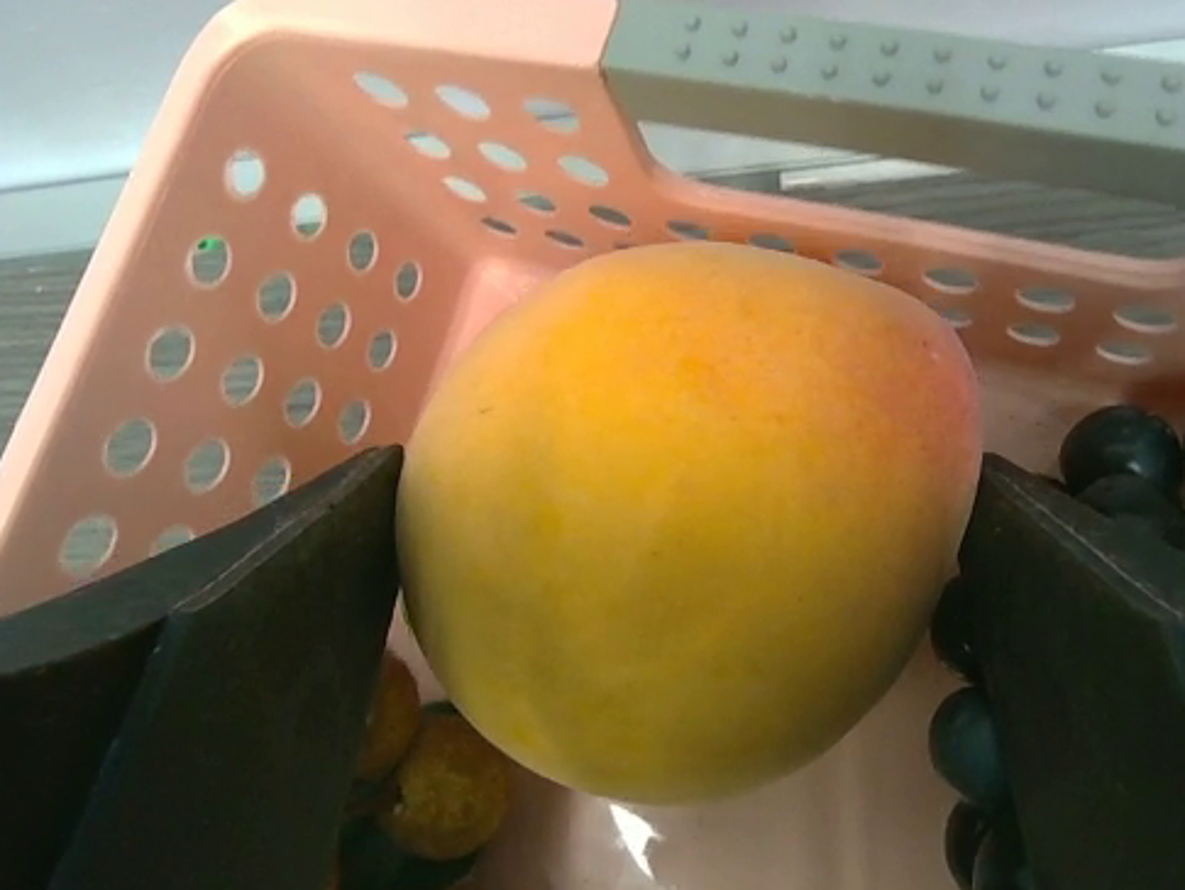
Input: open gripper how much for the yellow fruit @ x=692, y=470? Measure in millimeters.
Output: 70 mm wide.
Input: What is the Euclidean distance between the yellow fruit @ x=692, y=470 and the pink basket @ x=377, y=152? Measure in millimeters.
Output: Just about 90 mm.
